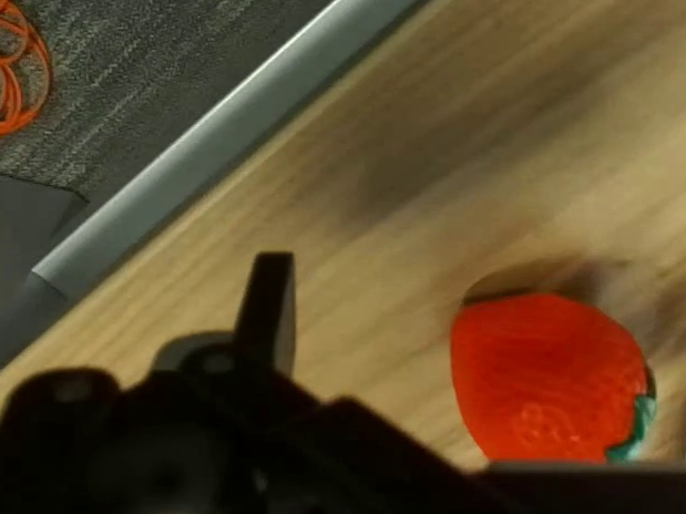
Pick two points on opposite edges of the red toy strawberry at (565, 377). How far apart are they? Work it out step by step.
Real size ≈ 4.6 cm
Endpoints: (451, 377), (653, 377)
Size in the image = 653 - 451 = 202 px
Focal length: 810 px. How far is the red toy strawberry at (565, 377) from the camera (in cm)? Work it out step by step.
Depth = focal length * real size / size in the image = 810 * 4.6 / 202 = 18.4 cm
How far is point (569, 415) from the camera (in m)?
0.18
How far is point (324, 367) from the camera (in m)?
0.22
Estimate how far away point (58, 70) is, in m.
1.28
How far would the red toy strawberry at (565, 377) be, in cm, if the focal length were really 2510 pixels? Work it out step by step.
Depth = focal length * real size / size in the image = 2510 * 4.6 / 202 = 57.2 cm
